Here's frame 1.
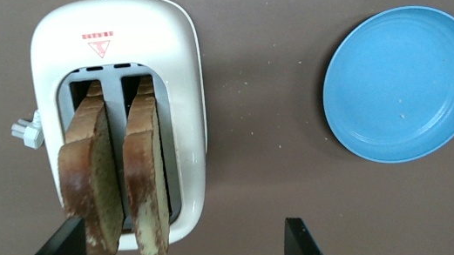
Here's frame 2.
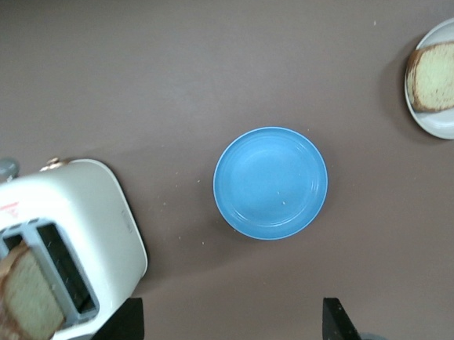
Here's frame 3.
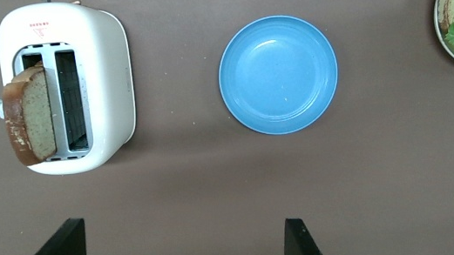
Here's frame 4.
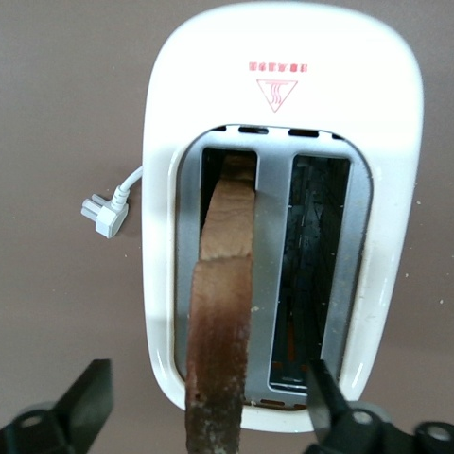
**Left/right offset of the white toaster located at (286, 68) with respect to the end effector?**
right by 3.2 cm

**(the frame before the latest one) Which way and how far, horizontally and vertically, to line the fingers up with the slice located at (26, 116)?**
left by 18.7 cm / up by 2.4 cm

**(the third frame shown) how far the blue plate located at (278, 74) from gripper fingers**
about 44.7 cm

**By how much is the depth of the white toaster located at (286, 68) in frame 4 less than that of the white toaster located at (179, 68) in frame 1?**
11.9 cm

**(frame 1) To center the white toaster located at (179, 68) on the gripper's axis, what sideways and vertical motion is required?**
left by 1.2 cm / up by 7.6 cm

